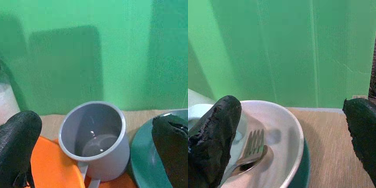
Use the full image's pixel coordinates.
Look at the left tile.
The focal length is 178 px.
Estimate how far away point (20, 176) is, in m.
0.074
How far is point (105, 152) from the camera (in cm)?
18.3
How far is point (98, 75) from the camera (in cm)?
32.9
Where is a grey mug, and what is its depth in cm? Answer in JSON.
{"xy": [94, 140], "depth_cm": 25.6}
